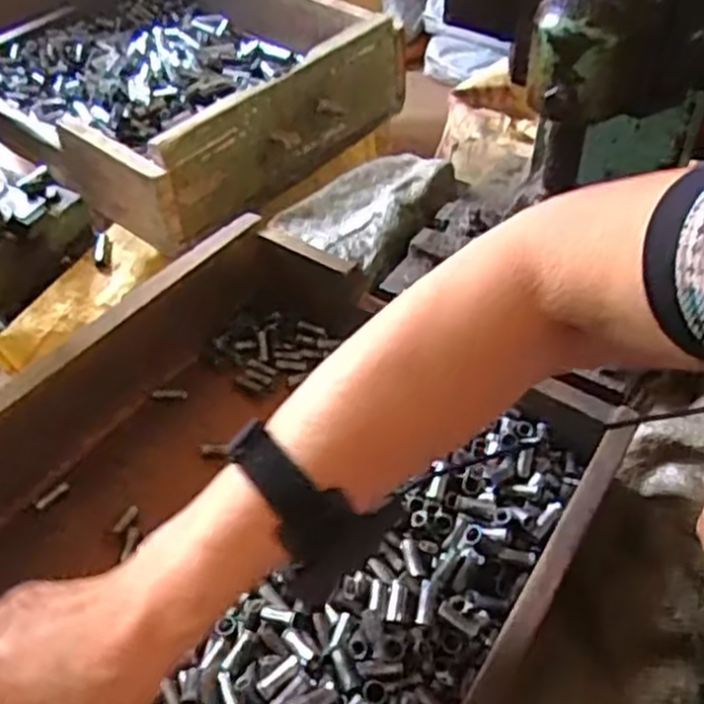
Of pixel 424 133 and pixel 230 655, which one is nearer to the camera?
pixel 230 655

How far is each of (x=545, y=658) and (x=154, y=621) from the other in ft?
0.85

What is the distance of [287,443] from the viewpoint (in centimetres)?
33.8

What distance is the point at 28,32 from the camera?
97.6 cm

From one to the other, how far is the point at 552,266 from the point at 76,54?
853 millimetres

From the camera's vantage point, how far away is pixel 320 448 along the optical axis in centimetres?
33.4

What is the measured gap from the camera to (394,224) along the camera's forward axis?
0.68 metres

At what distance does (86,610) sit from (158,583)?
0.119ft

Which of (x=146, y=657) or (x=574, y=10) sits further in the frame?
(x=574, y=10)

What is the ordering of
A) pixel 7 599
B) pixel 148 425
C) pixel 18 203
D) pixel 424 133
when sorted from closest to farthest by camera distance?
pixel 7 599 < pixel 148 425 < pixel 18 203 < pixel 424 133

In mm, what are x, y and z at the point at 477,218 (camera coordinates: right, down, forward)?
(104, -111, 657)

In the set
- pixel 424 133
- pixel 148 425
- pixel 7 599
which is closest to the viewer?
pixel 7 599

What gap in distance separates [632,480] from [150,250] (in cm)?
49.3

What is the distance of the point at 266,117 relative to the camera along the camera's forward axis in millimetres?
753

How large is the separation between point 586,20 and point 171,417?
0.39 m

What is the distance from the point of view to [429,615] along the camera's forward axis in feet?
1.40

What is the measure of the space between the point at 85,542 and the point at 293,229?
13.05 inches

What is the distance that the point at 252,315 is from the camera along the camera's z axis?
2.128 ft

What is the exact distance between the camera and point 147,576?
1.087 feet

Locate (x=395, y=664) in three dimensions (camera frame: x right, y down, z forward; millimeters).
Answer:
(22, 163, 405)

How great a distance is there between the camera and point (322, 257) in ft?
1.99

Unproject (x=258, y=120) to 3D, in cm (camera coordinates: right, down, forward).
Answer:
(-9.1, -22.3, 74.9)

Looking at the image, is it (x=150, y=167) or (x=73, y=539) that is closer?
(x=73, y=539)
